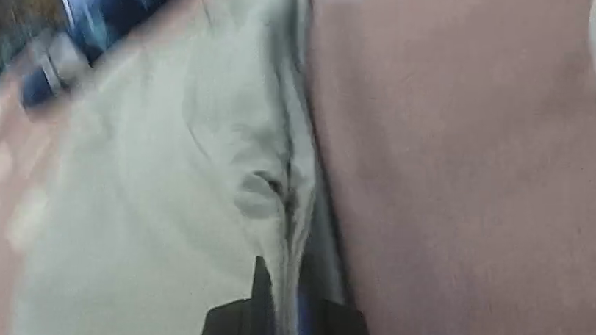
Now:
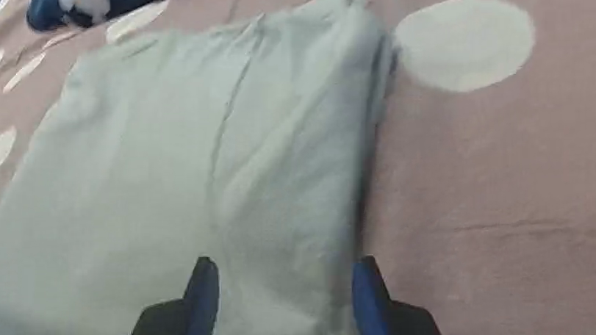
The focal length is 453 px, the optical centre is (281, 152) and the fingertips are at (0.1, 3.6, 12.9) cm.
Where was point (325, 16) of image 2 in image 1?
out of view
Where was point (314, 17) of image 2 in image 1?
out of view
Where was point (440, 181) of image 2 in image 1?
[361, 63]
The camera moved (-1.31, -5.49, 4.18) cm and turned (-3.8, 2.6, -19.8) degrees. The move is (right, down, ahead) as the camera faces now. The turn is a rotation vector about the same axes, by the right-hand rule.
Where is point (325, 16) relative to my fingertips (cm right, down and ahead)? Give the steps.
Same point in image 1: out of view, so can't triangulate
Depth by eye ~ 24.1 cm
Right of the camera ~ 2.4 cm
Down from the camera ~ -7.5 cm
From the fingertips = (right, down, depth) - fingertips = (2.4, -7.5, 24.1) - (0.1, 3.6, 12.9) = (2.3, -11.1, 11.2) cm
Would closing now pinch that exact spot? no
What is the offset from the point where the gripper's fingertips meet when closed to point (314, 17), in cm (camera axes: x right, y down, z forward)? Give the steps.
Same point in image 1: out of view, so can't triangulate
Depth by eye ~ 24.6 cm
Right of the camera ~ 1.8 cm
Down from the camera ~ -7.6 cm
From the fingertips = (right, down, depth) - fingertips = (1.8, -7.6, 24.6) - (0.1, 3.6, 12.9) = (1.7, -11.2, 11.7) cm
Would closing now pinch that exact spot? no
